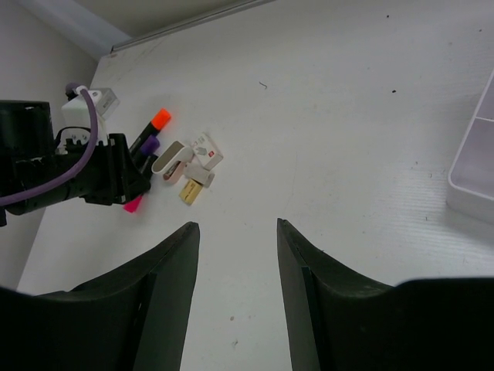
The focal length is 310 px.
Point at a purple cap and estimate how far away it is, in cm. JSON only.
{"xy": [150, 146], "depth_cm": 51.7}
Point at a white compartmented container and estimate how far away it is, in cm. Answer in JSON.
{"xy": [471, 177], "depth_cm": 27.8}
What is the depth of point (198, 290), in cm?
40.2
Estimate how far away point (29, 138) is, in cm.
30.8
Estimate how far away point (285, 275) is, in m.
0.124
